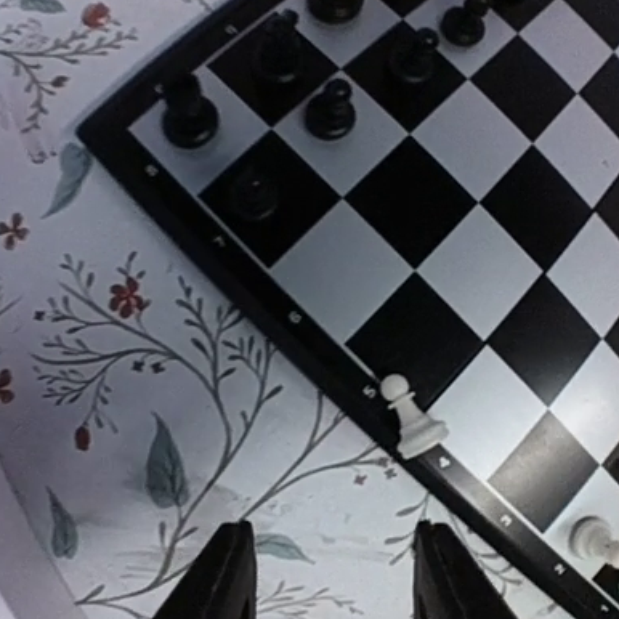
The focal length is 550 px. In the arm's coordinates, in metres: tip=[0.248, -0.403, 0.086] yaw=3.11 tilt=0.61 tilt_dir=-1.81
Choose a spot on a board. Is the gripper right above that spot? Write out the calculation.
Board: pixel (528, 236)
Spot straight below the gripper: (301, 463)
Error right in the image ≈ 0.073 m
Error up in the image ≈ 0.074 m
Image right, in the arm's axes = (cos(yaw), sin(yaw)) = (cos(3.11), sin(3.11)) = (-1.000, 0.032)
Image up, in the arm's axes = (-sin(yaw), cos(yaw)) = (-0.032, -1.000)
Move = error right * image right + error up * image up = 0.073 * (-1.000, 0.032) + 0.074 * (-0.032, -1.000) = (-0.075, -0.072) m
Goal = tip + move = (0.248, -0.403) + (-0.075, -0.072) = (0.173, -0.475) m
Length of the move = sqrt((-0.075)^2 + (-0.072)^2) = 0.104 m
Lined up (within 0.02 m)? 0.104 >= 0.02, so no
